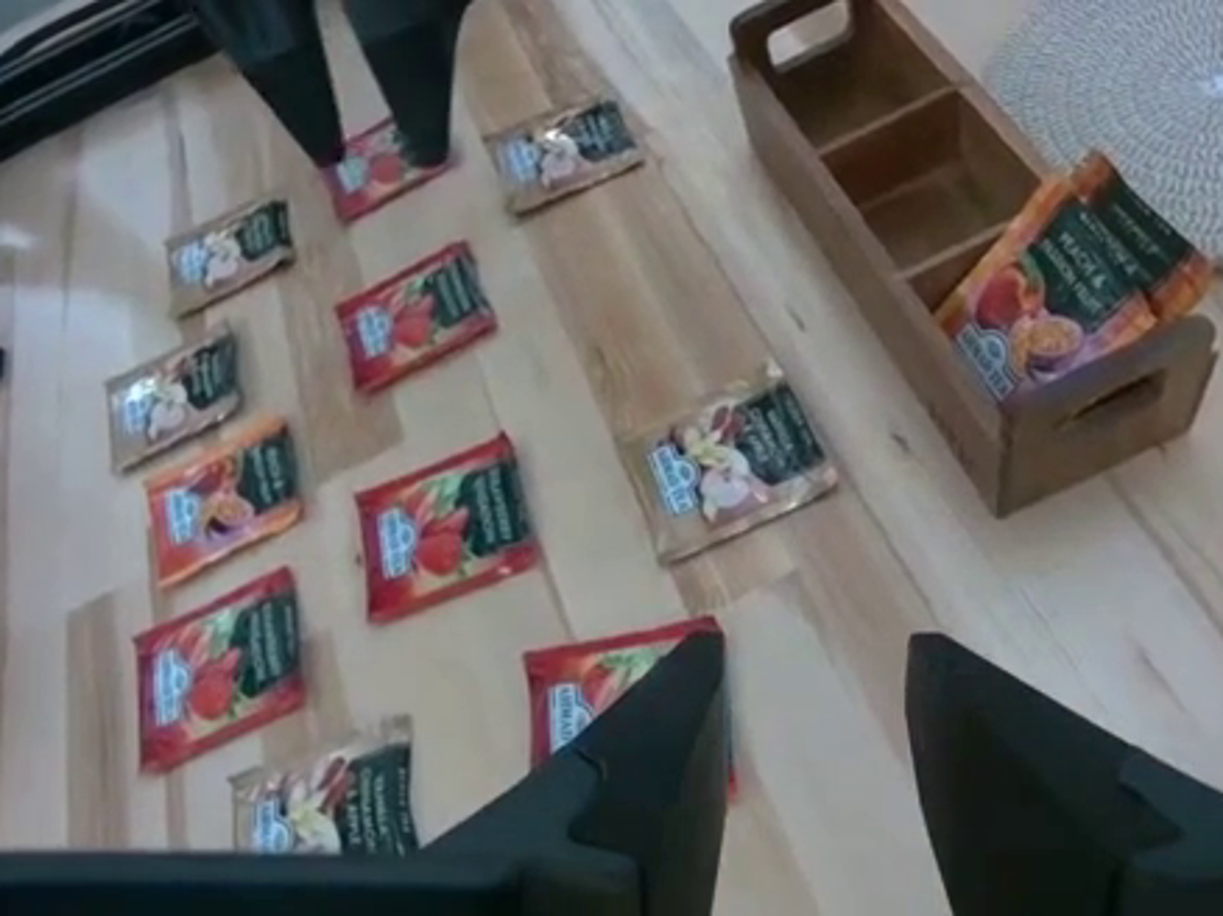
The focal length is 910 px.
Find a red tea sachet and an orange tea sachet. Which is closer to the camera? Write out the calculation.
Red tea sachet: pixel (216, 657), depth: about 37.9 cm
Orange tea sachet: pixel (1048, 308), depth: about 30.8 cm
Comparison: 30.8 < 37.9
Answer: orange tea sachet
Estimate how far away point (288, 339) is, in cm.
46.8
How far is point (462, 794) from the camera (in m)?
0.332
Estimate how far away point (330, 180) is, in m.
0.518
